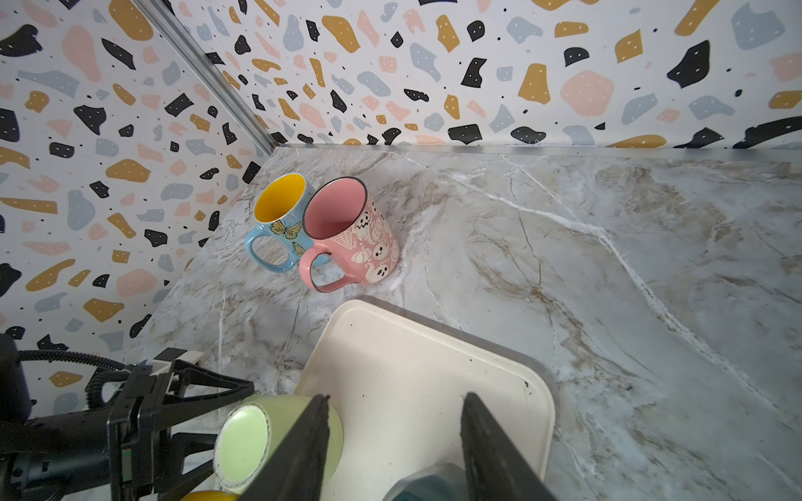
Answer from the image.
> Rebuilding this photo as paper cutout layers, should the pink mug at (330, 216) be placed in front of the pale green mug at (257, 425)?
no
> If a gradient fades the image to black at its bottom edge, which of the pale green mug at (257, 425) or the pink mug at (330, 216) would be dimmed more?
the pale green mug
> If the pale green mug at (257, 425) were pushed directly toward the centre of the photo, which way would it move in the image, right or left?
right
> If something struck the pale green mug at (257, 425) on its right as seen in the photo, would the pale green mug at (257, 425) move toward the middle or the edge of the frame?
the edge
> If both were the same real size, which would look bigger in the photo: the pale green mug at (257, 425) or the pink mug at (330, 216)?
the pale green mug
